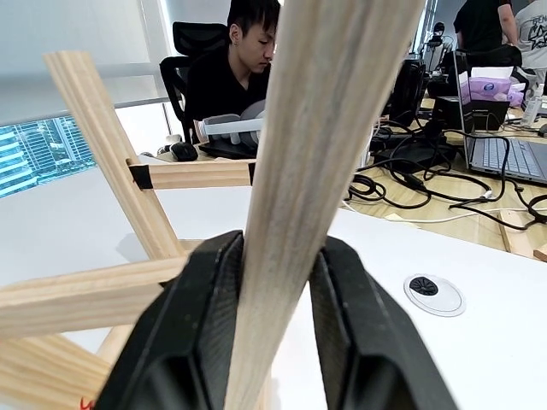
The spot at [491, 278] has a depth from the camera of 29.4 centimetres.
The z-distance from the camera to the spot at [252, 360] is 11.2 centimetres.
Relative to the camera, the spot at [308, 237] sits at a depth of 7.6 centimetres.
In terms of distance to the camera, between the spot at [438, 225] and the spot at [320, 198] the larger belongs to the spot at [438, 225].
